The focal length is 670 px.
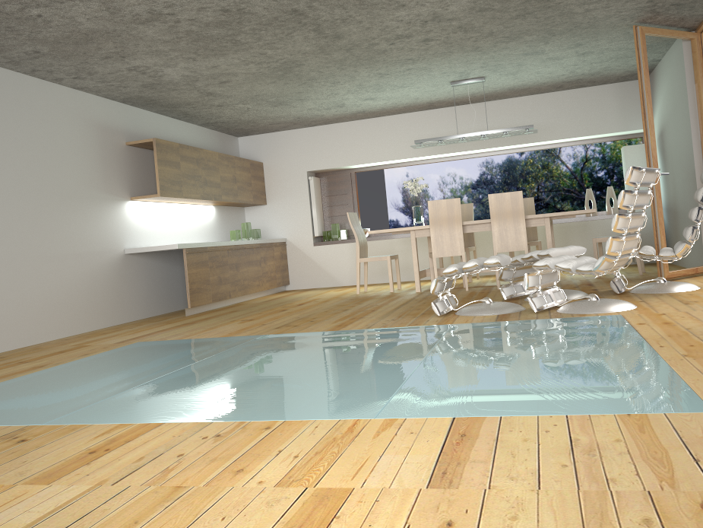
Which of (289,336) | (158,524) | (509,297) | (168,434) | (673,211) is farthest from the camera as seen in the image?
(673,211)

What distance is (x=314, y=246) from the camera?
10254mm

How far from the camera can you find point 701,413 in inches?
85.1

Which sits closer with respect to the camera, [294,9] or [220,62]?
[294,9]

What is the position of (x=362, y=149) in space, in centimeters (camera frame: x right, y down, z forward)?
(17, -170, 997)

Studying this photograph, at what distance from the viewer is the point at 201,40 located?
5.58 metres

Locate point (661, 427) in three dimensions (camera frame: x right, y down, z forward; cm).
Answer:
(93, 49, 206)

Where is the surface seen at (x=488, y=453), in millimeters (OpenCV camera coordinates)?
(394, 543, 1971)

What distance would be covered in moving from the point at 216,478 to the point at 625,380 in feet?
5.39

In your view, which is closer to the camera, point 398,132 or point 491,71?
point 491,71

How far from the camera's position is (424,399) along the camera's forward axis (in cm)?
267

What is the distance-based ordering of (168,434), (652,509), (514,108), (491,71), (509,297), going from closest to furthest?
(652,509) → (168,434) → (509,297) → (491,71) → (514,108)

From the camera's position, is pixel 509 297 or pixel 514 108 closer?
pixel 509 297

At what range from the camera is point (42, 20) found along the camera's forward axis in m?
4.78

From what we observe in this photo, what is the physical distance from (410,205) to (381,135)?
118cm

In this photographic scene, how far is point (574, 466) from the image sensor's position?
1800mm

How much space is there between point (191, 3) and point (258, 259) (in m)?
4.93

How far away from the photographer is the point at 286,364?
149 inches

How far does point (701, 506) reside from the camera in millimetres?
1493

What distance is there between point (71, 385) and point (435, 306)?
267 cm

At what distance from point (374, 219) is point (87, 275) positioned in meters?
4.82

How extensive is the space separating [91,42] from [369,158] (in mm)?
5175

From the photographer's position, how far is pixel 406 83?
25.8 ft
